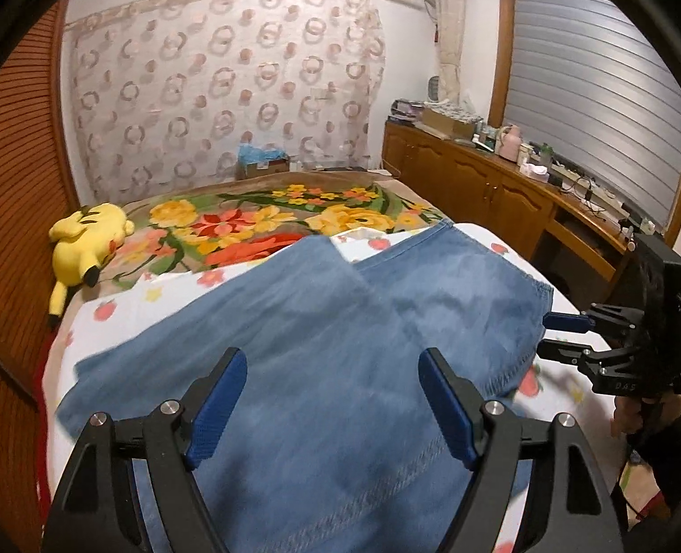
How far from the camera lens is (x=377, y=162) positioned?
214.1cm

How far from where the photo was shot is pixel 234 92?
1425 mm

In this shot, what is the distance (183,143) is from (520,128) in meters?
2.27

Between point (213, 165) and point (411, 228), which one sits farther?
point (213, 165)

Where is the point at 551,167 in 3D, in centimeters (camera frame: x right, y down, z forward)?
(125.6, -65.1, 118.2)

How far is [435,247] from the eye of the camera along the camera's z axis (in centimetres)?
38.5

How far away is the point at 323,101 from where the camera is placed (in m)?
1.69

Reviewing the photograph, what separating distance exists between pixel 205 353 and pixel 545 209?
4.858 feet

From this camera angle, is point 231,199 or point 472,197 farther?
point 472,197

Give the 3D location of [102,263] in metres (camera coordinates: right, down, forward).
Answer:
(-0.733, -0.045, 0.614)

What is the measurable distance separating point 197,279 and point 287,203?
0.86m

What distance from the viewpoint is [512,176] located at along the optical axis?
1.19 m

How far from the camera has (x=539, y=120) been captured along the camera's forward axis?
48.16 inches

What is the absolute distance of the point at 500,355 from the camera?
227mm

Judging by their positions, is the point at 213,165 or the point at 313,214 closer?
the point at 313,214

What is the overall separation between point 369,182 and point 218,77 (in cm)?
122.9

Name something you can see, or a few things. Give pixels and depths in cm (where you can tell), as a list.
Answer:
- wooden cabinet [493, 180]: 131.2 cm
- cardboard box [264, 166]: 163.0 cm
- yellow plush toy [89, 242]
- flowered blanket [271, 220]: 99.0 cm

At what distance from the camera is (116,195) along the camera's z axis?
1.41 metres
